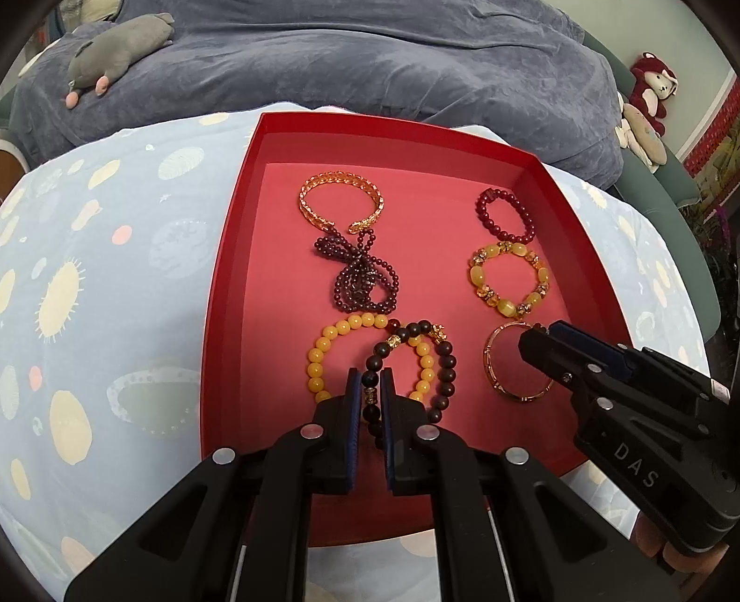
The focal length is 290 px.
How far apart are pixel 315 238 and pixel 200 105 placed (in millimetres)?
636

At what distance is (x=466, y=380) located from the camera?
154mm

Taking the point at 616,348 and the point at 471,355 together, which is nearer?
the point at 616,348

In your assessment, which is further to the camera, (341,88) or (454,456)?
(341,88)

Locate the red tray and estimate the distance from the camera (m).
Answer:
[228,258], 0.120 m

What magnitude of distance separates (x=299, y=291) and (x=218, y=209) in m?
0.091

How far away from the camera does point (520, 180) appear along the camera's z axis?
23.5 cm

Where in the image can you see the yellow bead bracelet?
(317,357)

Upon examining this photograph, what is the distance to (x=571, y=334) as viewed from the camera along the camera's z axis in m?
0.132

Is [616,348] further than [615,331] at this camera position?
No

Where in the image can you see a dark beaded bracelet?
(445,364)

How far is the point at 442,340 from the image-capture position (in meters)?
0.157

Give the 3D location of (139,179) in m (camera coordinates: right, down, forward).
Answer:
(-0.204, -0.108, 0.176)

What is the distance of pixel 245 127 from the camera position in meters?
0.225

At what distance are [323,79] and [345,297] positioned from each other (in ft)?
2.030

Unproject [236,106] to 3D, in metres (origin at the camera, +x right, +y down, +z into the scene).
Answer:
(-0.312, -0.454, 0.509)

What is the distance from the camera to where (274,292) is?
0.508ft

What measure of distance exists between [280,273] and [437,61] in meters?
0.821

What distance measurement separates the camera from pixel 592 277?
6.57 inches

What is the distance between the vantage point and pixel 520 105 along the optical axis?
603mm
